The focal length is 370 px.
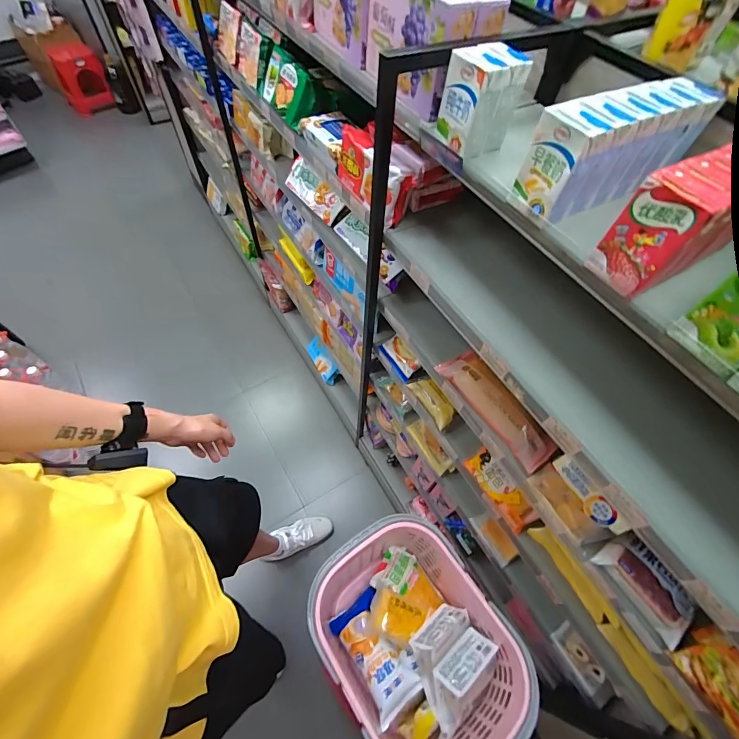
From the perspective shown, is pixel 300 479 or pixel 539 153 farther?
pixel 300 479

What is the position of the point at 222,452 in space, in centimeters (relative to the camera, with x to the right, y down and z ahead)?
(-29.8, 16.9, 76.4)

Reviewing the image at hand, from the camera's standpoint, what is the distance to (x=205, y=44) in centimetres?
120.8

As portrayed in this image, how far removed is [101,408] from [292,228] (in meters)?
0.871

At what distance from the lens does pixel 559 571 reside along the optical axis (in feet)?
2.333

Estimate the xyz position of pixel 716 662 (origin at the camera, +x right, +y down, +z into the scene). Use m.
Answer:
(0.440, 0.372, 0.468)

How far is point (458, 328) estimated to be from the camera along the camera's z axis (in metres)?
0.623

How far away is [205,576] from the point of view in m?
0.484

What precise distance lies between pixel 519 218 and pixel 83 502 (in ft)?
1.928

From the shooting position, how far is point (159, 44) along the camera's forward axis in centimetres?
155.9

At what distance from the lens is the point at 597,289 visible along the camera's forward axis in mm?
424

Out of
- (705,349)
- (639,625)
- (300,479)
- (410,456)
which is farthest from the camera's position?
(300,479)

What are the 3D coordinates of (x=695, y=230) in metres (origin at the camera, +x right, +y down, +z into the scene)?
(0.291, -0.123, 0.329)

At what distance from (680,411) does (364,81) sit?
0.751m

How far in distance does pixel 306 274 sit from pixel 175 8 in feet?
3.267

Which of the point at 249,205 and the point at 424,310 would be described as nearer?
the point at 424,310

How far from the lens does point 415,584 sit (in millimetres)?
906

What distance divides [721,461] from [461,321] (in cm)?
40.5

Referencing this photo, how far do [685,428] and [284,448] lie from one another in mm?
2234

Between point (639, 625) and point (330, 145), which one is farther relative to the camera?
point (330, 145)

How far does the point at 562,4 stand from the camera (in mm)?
653

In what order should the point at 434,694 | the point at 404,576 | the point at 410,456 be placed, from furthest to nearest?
the point at 410,456
the point at 404,576
the point at 434,694

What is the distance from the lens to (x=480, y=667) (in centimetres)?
72.3
